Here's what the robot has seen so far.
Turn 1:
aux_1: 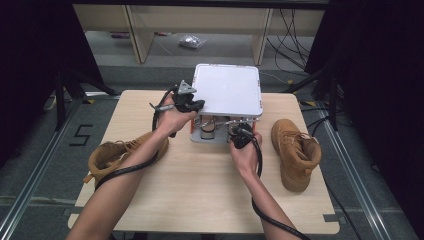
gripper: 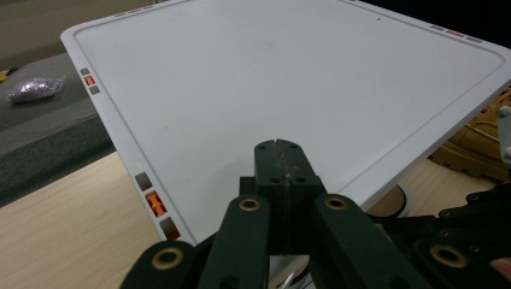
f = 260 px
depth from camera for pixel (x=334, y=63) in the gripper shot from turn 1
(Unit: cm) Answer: 17.6 centimeters
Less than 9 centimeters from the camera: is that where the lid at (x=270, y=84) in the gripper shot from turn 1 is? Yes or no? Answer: No
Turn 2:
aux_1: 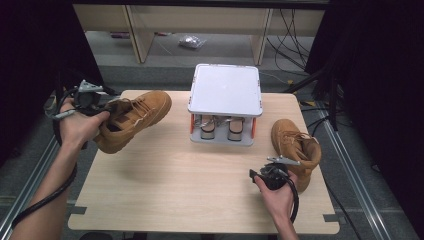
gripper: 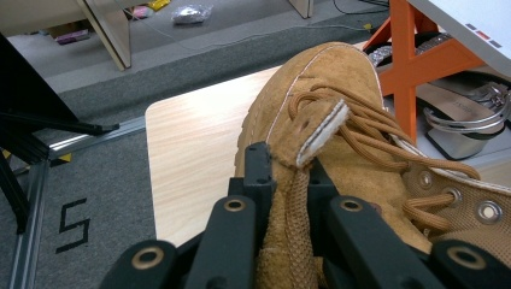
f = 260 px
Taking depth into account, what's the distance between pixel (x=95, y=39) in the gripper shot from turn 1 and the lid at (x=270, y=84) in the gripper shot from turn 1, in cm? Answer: 15.5 centimeters
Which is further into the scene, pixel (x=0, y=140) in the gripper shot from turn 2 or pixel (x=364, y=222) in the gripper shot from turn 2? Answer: Pixel (x=0, y=140) in the gripper shot from turn 2
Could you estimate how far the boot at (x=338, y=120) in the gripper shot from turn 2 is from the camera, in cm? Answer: 9.1 centimeters
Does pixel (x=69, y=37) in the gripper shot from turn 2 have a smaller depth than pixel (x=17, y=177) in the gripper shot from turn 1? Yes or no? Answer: No
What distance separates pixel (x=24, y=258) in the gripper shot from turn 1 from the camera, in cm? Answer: 25.8 centimeters
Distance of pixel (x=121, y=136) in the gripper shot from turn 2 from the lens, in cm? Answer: 127.2 centimeters
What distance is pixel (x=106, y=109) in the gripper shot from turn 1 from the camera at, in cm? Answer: 14.4 centimeters
